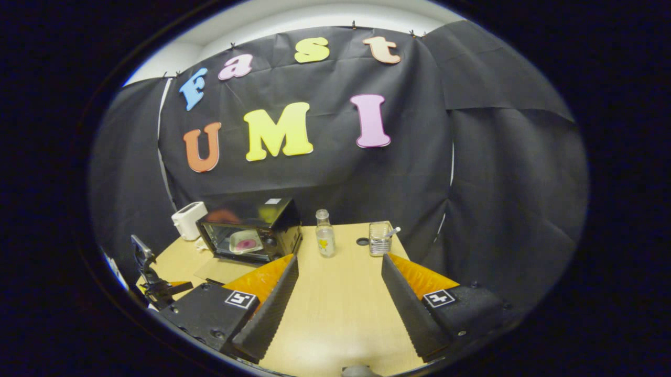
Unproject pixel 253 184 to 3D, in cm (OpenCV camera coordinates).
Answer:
(-41.8, -5.4, 78.7)

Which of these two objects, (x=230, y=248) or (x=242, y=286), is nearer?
(x=242, y=286)

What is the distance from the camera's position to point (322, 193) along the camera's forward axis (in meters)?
0.79

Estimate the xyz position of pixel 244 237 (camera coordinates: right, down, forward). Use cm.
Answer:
(-34.8, 19.4, 55.3)

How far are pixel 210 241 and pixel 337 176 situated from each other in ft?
2.06

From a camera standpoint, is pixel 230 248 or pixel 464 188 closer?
pixel 230 248

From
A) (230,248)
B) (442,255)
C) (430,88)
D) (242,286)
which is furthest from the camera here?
(442,255)

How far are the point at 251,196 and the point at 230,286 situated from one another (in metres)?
0.80

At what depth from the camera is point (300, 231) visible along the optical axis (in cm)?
62.1

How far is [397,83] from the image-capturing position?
1.991ft

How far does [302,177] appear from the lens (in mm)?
777

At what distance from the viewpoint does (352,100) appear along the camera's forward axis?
2.169 ft

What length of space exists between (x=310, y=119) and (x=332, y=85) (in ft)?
0.75

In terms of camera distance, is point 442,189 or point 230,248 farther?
point 442,189

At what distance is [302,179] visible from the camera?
2.559 feet

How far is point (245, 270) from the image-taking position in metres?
0.46

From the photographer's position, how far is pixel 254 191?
0.79 meters

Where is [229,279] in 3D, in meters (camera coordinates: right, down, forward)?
(-0.352, 0.327, 0.407)

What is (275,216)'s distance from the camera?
1.491ft

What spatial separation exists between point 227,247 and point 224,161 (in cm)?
51.0

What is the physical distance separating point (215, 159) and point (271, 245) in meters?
0.66

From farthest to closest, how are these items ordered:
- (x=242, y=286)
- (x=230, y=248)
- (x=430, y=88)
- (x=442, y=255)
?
(x=442, y=255) > (x=430, y=88) > (x=230, y=248) > (x=242, y=286)

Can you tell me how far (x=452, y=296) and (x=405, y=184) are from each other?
2.512ft
